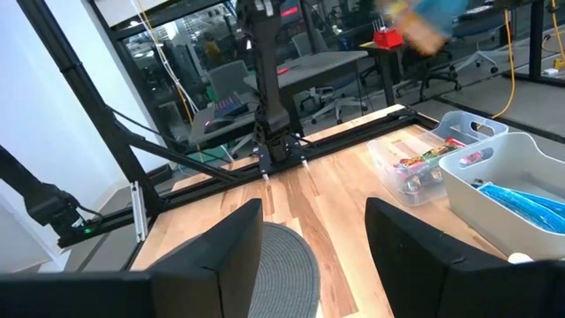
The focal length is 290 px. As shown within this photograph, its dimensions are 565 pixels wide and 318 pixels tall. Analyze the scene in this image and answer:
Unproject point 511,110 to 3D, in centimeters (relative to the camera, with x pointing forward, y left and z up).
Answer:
(234.6, -184.3, 40.4)

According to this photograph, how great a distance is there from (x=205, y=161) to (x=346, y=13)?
2937mm

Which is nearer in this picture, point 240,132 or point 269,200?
point 269,200

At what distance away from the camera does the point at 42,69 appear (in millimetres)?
2735

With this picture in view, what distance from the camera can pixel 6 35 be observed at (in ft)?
8.25

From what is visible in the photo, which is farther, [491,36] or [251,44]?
[491,36]

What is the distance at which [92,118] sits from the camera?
25.58 inches

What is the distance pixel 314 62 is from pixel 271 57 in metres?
0.80

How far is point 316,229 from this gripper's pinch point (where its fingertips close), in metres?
0.41

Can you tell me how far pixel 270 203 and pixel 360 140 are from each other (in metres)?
0.30

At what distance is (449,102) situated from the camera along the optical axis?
2.88 meters

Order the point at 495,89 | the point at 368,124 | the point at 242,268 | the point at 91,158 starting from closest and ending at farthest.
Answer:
the point at 242,268
the point at 368,124
the point at 495,89
the point at 91,158

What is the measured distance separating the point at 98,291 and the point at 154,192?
78.9 centimetres

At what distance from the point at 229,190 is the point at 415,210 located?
468 mm

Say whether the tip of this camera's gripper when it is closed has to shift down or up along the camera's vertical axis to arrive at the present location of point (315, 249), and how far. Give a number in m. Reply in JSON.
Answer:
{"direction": "down", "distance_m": 0.126}

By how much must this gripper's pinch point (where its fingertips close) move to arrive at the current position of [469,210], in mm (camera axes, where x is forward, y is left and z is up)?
(277, -235, -50)

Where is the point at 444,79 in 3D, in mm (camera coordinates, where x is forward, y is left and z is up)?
(3409, -1866, 955)

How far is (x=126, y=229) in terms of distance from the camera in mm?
756

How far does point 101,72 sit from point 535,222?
12.522 ft

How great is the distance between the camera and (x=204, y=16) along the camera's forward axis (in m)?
3.46

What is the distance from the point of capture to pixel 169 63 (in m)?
3.57

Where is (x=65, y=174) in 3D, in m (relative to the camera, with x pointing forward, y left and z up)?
(2.791, 2.188, -0.144)

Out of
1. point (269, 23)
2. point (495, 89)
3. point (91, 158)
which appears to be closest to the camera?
point (269, 23)

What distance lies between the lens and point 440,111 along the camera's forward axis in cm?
277.2

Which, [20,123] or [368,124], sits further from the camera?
[20,123]

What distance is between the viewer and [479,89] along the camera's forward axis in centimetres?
293.1

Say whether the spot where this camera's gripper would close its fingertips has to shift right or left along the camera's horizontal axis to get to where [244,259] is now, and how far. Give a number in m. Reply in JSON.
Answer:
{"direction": "left", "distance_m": 0.023}
